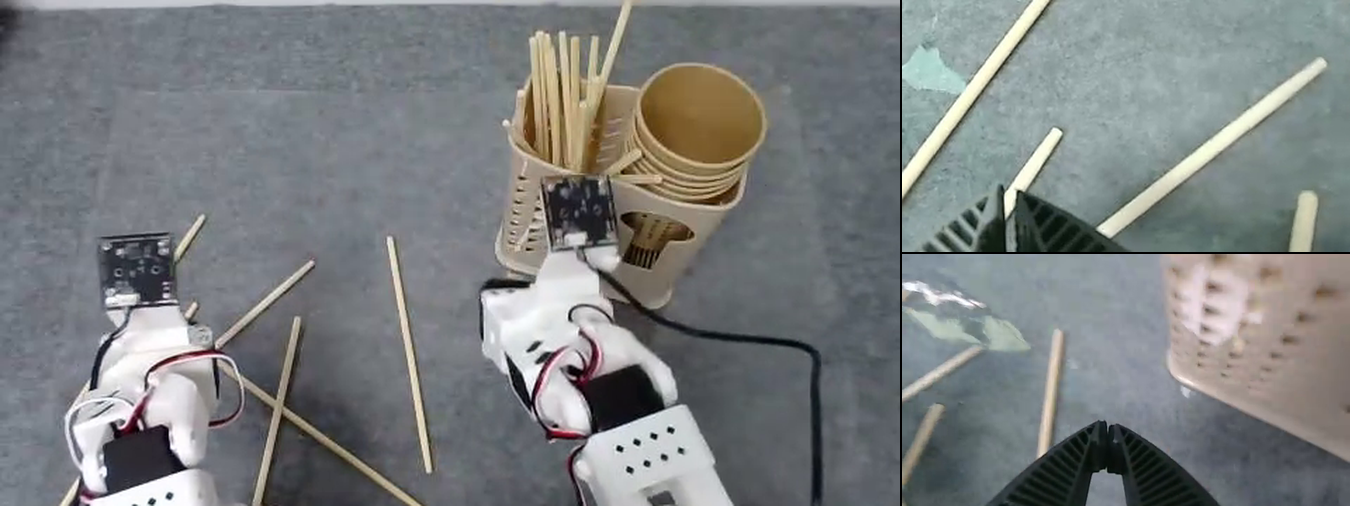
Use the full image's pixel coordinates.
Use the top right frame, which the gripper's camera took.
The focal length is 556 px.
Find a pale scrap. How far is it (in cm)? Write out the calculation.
Position in the image: (931, 73)
Edge pixels: (920, 90), (945, 63)
Size in pixels = sqrt((945 - 920)**2 + (90 - 63)**2) = 37 px
True size ~ 1.5 cm
Depth = focal length * true size / size in pixels = 556 * 1.5 / 37 = 22.5 cm
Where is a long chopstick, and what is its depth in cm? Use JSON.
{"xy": [943, 136], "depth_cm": 20.9}
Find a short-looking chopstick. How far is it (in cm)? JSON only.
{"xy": [1038, 155], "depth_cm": 20.1}
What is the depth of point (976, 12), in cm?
22.9
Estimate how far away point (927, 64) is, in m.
0.223
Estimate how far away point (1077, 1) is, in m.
0.224
